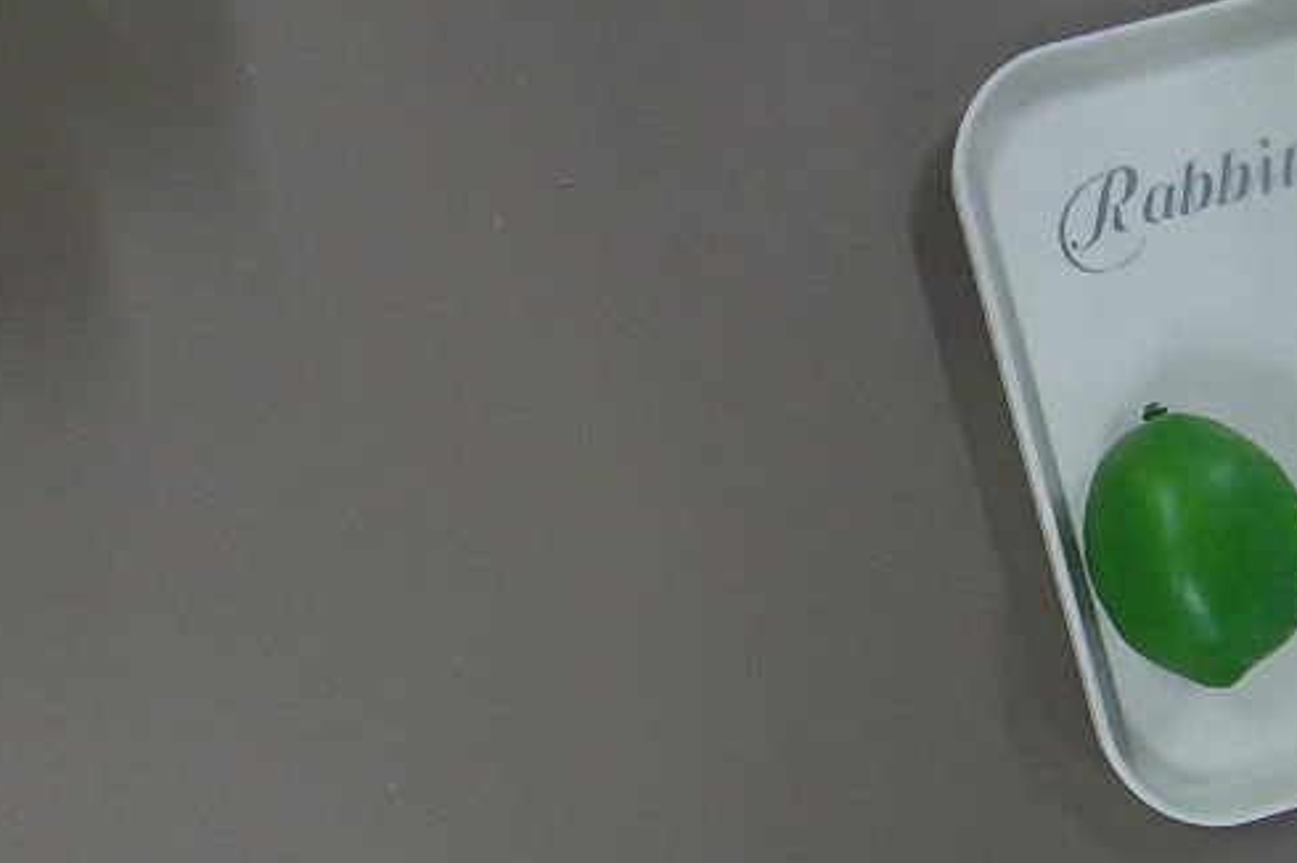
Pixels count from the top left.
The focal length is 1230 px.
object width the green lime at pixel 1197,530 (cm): 6.4
